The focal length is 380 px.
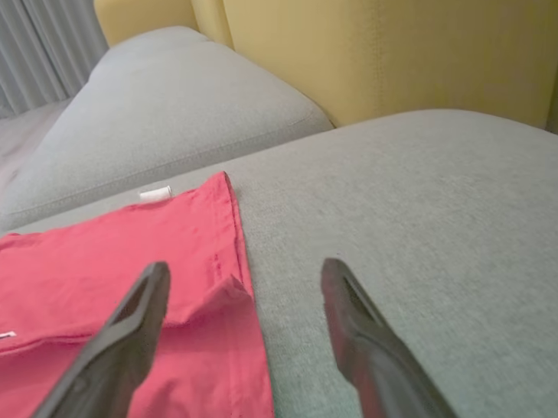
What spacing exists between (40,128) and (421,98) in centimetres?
271.6

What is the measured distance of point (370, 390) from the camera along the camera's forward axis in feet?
0.24

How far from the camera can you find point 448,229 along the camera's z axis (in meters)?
0.24

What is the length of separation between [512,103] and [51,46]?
362.1cm

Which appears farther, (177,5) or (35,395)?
(177,5)

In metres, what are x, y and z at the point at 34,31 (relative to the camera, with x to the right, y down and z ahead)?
(-2.039, -1.490, 3.032)

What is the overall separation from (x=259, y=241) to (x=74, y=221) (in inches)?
8.05

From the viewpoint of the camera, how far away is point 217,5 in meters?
1.52

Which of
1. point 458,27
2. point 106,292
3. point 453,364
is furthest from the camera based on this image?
point 458,27

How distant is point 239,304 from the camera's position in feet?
0.61

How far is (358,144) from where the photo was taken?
37.6 centimetres

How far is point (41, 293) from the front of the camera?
228 millimetres

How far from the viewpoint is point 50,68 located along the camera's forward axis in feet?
10.44

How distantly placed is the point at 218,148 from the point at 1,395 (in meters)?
0.43

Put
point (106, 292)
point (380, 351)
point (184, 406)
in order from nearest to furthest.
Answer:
point (380, 351) → point (184, 406) → point (106, 292)

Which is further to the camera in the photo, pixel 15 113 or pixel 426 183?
pixel 15 113

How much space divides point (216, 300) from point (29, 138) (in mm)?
2753

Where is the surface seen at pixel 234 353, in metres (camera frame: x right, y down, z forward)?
(-0.020, 0.066, 0.166)

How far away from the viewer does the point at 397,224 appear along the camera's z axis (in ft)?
0.82

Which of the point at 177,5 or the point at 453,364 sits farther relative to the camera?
the point at 177,5

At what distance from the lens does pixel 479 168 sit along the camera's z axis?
0.30 m

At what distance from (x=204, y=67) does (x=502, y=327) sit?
0.89 metres

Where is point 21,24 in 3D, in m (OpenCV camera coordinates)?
(-2.115, -1.530, 2.983)
